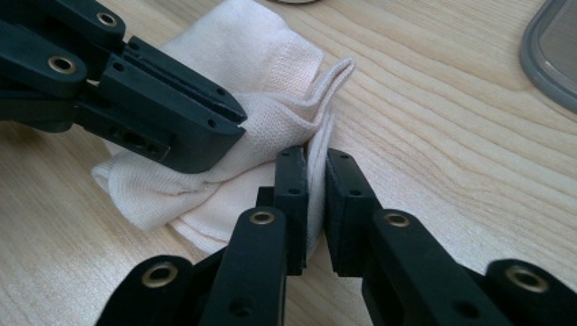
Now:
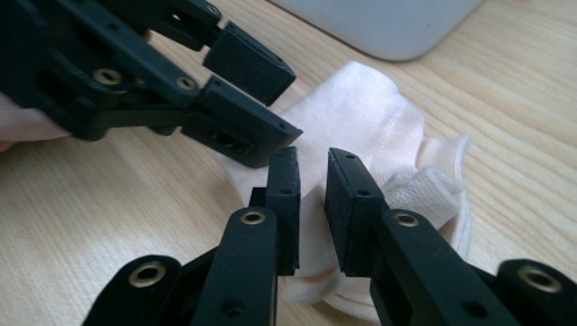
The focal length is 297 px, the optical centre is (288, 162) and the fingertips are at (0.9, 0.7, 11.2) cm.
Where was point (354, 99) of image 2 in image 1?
[235, 37]
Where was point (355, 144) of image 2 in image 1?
[236, 88]
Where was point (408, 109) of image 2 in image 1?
[298, 45]
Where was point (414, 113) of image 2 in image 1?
[306, 50]
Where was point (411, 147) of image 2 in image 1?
[301, 87]
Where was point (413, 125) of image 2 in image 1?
[304, 63]
